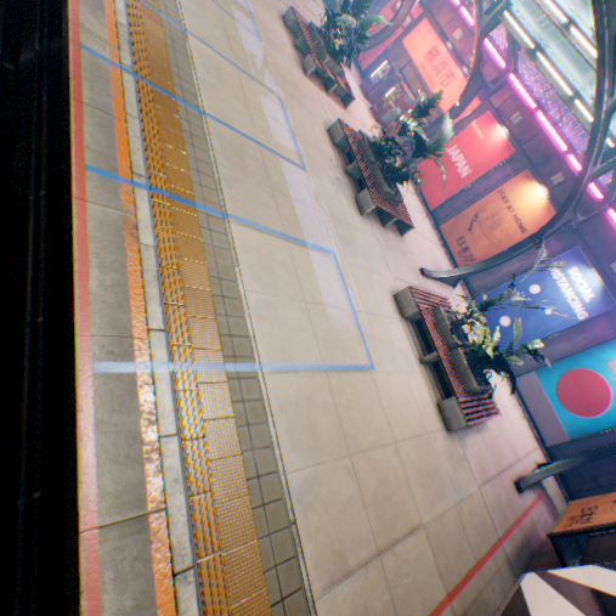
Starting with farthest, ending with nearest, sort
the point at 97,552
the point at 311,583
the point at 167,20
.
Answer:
the point at 167,20 → the point at 311,583 → the point at 97,552

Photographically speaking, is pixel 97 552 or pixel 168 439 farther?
pixel 168 439

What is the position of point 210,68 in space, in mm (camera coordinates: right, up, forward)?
(-2392, 6011, 9764)

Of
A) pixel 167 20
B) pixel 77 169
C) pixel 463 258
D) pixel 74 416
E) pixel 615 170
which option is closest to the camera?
pixel 74 416

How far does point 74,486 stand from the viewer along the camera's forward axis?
408 centimetres

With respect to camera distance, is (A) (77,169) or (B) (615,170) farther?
(B) (615,170)

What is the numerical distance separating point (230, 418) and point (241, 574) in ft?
5.79

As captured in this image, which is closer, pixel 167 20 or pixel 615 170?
pixel 167 20

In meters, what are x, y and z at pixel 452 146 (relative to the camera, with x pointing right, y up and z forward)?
(6.93, 7.69, 17.67)

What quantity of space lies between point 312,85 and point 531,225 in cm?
1040

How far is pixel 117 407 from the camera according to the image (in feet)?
15.0

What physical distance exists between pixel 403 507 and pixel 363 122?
16.7 metres

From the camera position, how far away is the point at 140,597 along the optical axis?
3928 mm

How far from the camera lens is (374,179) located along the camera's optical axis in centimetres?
1292

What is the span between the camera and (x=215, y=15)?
1157cm

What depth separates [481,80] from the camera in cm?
1529

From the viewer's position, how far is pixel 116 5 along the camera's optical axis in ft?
26.9

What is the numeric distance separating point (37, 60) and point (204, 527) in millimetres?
8178

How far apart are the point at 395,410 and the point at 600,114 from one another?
319 inches

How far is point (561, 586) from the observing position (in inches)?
218

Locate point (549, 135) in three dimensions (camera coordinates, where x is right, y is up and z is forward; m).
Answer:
(9.37, 6.66, 14.01)

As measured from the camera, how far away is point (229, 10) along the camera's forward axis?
41.1 feet

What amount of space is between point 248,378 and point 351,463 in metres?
2.37
